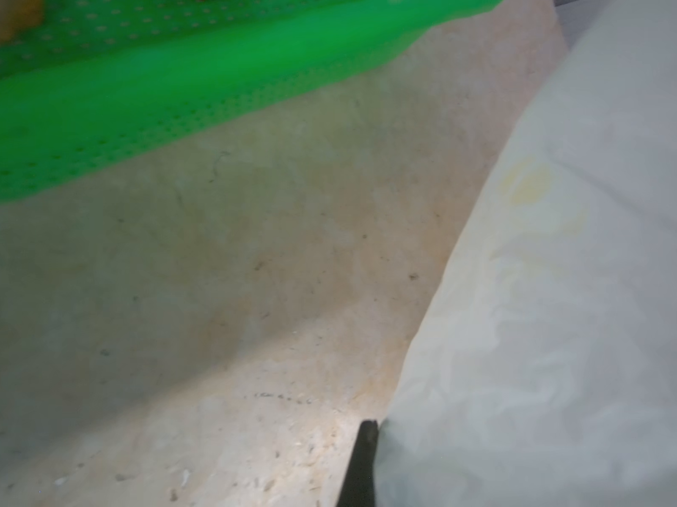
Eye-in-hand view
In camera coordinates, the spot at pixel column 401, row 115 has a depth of 9.6 inches.
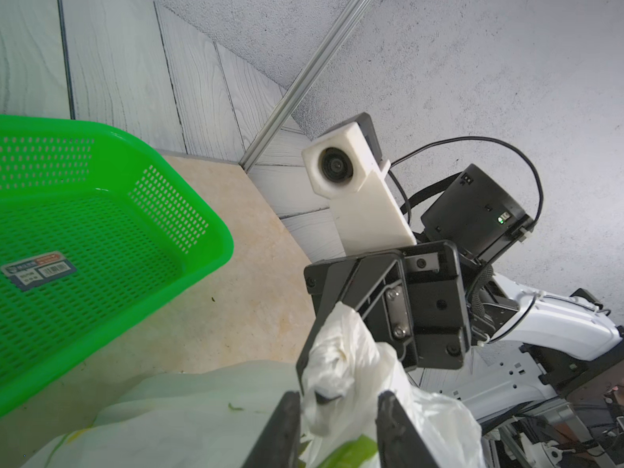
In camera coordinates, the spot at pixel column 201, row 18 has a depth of 20.5 inches.
